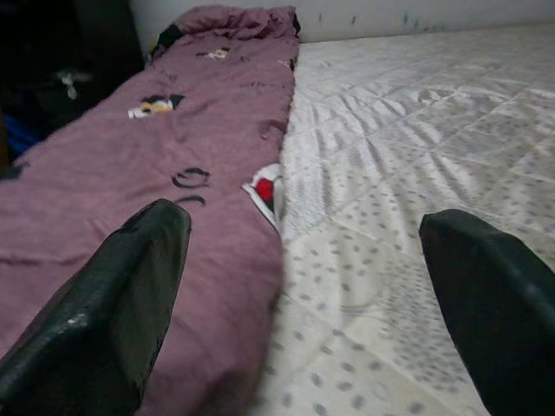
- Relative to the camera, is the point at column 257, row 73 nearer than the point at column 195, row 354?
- No
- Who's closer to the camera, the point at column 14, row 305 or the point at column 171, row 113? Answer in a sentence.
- Measured from the camera, the closer of the point at column 14, row 305 and the point at column 171, row 113 is the point at column 14, row 305.
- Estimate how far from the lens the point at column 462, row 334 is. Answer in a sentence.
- From where the picture was taken, the point at column 462, row 334 is about 8.2 cm away.
